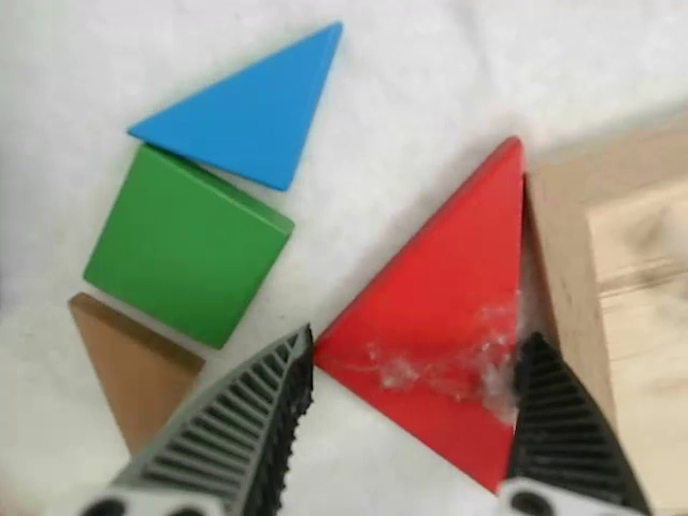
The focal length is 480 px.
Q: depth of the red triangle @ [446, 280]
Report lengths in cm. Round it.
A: around 11 centimeters
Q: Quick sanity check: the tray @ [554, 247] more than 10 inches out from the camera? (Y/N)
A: N
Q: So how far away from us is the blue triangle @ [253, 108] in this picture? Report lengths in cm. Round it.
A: around 9 centimeters
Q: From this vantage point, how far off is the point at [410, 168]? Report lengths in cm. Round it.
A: around 10 centimeters
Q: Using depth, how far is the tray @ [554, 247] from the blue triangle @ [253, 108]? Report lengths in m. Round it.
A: around 0.07 meters
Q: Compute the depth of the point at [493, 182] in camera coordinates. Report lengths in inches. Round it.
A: around 4 inches
